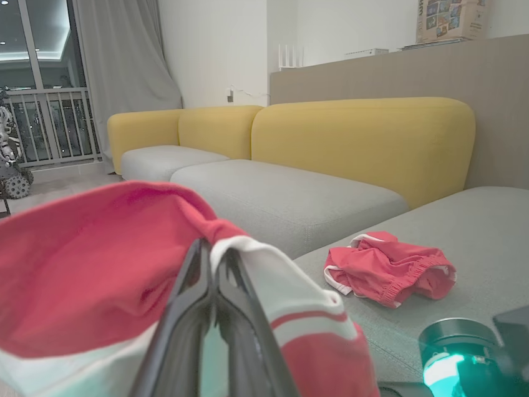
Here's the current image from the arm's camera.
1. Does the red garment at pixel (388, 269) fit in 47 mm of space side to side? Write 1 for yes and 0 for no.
0
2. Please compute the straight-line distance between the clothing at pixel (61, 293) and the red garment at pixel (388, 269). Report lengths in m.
~0.524 m
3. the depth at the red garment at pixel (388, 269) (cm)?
50.6 cm from the camera.
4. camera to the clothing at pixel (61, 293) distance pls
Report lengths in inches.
Somewhere near 4.5 in.
